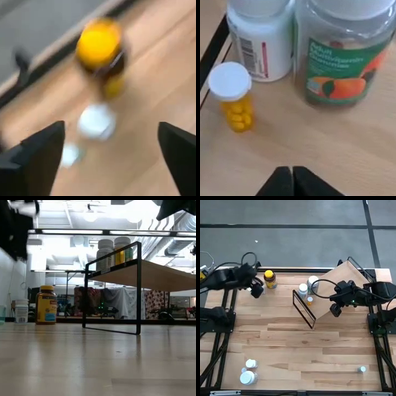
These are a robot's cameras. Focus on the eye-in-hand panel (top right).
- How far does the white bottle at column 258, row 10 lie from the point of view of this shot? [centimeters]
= 20.5
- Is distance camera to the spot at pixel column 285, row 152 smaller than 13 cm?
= no
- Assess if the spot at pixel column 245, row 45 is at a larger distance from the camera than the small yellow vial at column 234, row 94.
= yes
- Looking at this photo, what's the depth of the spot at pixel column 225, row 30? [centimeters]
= 25.9
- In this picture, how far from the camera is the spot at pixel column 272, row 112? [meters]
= 0.263
